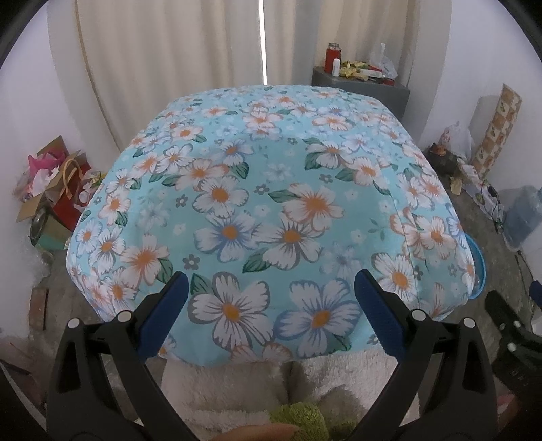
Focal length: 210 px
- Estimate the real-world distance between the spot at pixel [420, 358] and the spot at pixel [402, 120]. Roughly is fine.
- 68 inches
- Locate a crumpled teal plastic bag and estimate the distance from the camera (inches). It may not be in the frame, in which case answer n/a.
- n/a
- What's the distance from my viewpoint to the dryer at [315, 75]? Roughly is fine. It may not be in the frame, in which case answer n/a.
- n/a
